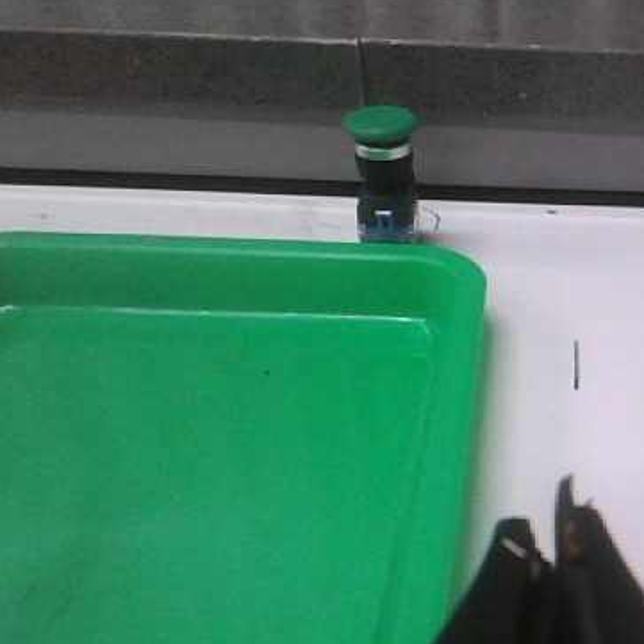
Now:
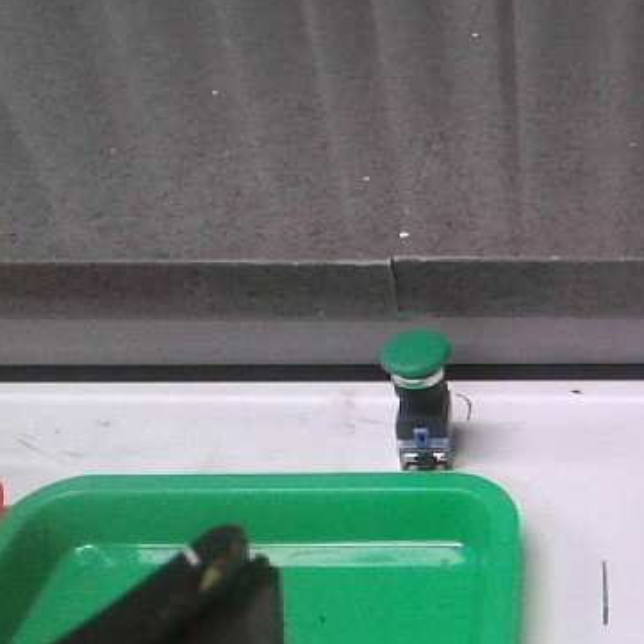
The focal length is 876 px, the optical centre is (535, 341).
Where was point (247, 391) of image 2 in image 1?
[198, 197]
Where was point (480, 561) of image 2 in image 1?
[440, 328]
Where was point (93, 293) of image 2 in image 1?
[35, 70]
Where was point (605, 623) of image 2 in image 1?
[576, 388]
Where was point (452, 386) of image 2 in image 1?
[420, 197]
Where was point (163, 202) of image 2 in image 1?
out of view
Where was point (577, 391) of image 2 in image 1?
[552, 212]
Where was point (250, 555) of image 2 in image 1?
on the gripper
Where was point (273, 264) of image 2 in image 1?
[231, 41]
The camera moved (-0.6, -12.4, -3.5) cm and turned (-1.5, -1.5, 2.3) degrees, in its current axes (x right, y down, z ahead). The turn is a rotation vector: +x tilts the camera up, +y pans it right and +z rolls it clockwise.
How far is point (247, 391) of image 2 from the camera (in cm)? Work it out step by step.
Match in image 1: (198, 197)
Lens distortion: small
With the camera's turn undone = (198, 197) rotated by (1.5, 1.5, -2.3) degrees = (217, 188)
Disparity in y = 188 - 391 = -203 px
Pixels from centre = 188 - 341 = -153 px
Depth = (focal length * move down - pixels from centre * move ahead) / disparity = (876 * (-12.4) - (-153) * (-3.5)) / (-203) = (-10862.4 - 535.5) / (-203) = -11397.9 / (-203) = 56.1 cm
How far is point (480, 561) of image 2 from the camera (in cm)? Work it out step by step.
Match in image 1: (440, 328)
Lens distortion: small
With the camera's turn undone = (440, 328) rotated by (1.5, 1.5, -2.3) degrees = (462, 308)
Disparity in y = 308 - 561 = -253 px
Pixels from centre = 308 - 341 = -33 px
Depth = (focal length * move down - pixels from centre * move ahead) / disparity = (876 * (-12.4) - (-33) * (-3.5)) / (-253) = (-10862.4 - 115.5) / (-253) = -10977.9 / (-253) = 43.4 cm
